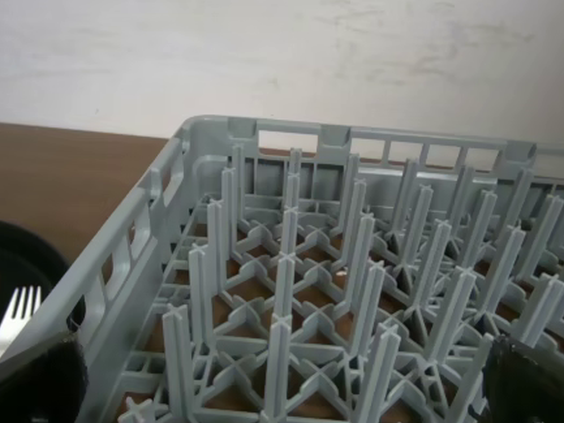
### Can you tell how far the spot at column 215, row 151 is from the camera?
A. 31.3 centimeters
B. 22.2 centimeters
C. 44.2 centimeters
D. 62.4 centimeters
C.

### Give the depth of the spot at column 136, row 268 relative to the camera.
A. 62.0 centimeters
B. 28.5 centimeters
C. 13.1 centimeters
B.

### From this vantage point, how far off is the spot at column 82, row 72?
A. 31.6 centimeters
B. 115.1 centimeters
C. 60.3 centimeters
C.

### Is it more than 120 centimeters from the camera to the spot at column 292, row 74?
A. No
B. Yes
A.

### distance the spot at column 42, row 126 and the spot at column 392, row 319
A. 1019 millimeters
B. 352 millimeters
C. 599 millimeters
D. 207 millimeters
C.

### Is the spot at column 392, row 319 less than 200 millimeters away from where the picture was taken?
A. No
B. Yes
A.

